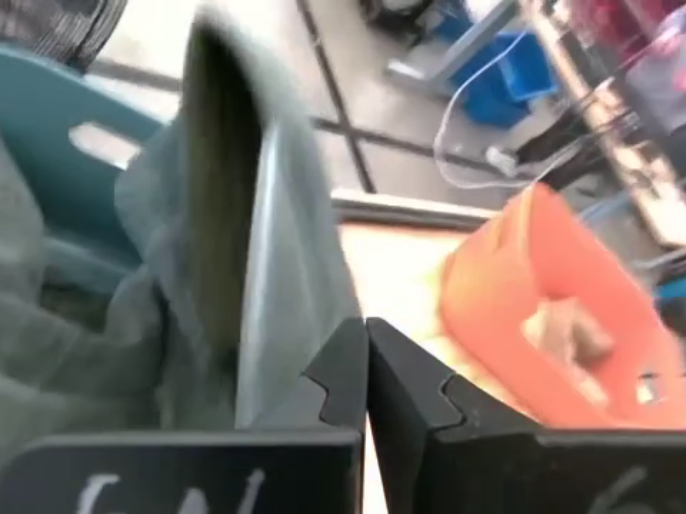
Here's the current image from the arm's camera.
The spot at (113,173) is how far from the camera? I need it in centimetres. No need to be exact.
26 cm.
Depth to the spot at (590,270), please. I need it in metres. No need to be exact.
0.58 m.
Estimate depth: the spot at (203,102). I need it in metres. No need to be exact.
0.14 m.
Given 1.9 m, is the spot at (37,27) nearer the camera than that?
Yes.
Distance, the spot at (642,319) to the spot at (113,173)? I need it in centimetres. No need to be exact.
61 cm.
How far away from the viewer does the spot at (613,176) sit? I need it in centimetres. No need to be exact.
172 cm.
